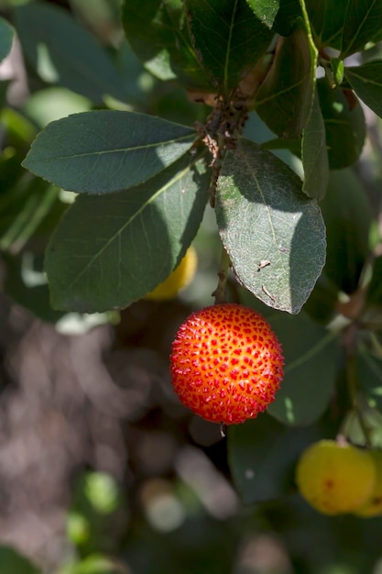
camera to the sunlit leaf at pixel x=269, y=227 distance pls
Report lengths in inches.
8.0
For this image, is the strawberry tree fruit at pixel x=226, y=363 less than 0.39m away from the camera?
Yes
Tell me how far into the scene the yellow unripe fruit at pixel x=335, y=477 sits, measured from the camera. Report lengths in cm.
25.6
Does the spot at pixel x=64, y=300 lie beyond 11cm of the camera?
Yes
